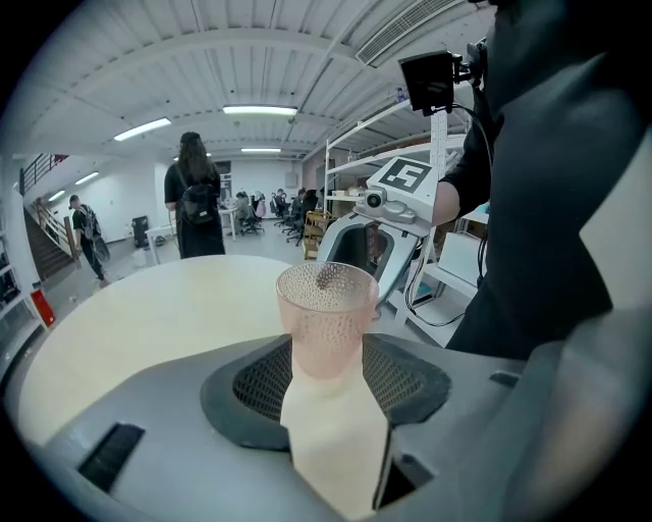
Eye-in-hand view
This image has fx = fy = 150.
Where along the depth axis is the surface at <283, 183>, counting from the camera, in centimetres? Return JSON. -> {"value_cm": 531.5}
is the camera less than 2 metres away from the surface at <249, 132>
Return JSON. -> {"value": false}
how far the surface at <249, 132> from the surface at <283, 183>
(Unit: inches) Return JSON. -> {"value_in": 85.2}
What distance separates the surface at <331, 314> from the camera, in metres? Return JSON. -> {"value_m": 0.102}
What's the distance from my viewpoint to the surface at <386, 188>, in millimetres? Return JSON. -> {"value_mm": 174}
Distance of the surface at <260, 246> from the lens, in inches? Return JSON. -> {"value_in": 128.9}
